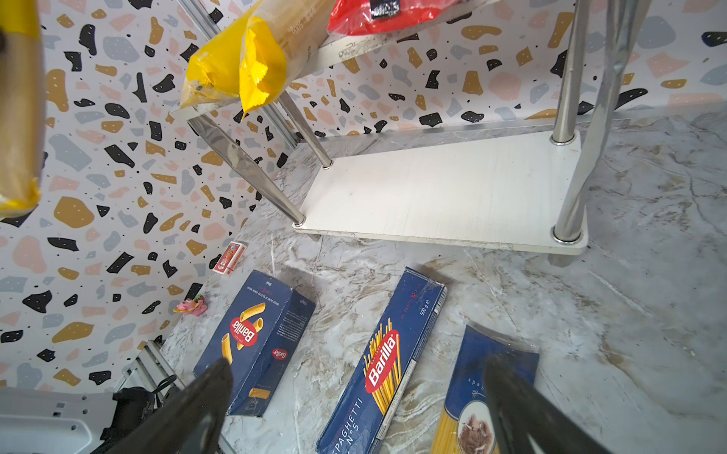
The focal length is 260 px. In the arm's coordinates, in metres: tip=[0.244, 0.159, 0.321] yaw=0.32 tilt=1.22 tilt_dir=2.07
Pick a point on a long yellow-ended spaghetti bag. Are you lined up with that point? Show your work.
Long yellow-ended spaghetti bag: pixel (286, 33)
Going straight down, the gripper lands at: (465, 433)
Error right in the picture ~ -0.025 m
Error up in the picture ~ 0.191 m
Picture right, in the arm's axes = (cos(yaw), sin(yaw)) = (cos(0.32), sin(0.32)) = (0.949, 0.315)
Picture up, in the arm's axes = (-sin(yaw), cos(yaw)) = (-0.315, 0.949)
Move = error right * picture right + error up * picture up = -0.025 * (0.949, 0.315) + 0.191 * (-0.315, 0.949) = (-0.084, 0.173) m
Target = tip + move = (0.244, 0.159) + (-0.084, 0.173) = (0.160, 0.332) m
Distance to move = sqrt((-0.084)**2 + 0.173**2) = 0.192 m
Lined up (within 0.02 m)? 0.192 >= 0.02, so no
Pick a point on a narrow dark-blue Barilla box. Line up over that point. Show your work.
Narrow dark-blue Barilla box: pixel (263, 324)
Going straight down, the gripper lands at: (465, 433)
Error right in the picture ~ -0.291 m
Error up in the picture ~ 0.144 m
Picture right, in the arm's axes = (cos(yaw), sin(yaw)) = (cos(0.32), sin(0.32)) = (0.949, 0.315)
Picture up, in the arm's axes = (-sin(yaw), cos(yaw)) = (-0.315, 0.949)
Move = error right * picture right + error up * picture up = -0.291 * (0.949, 0.315) + 0.144 * (-0.315, 0.949) = (-0.322, 0.045) m
Target = tip + move = (0.244, 0.159) + (-0.322, 0.045) = (-0.078, 0.204) m
Distance to move = sqrt((-0.322)**2 + 0.045**2) = 0.325 m
Lined up before moving (within 0.02 m)? 0.325 >= 0.02, so no
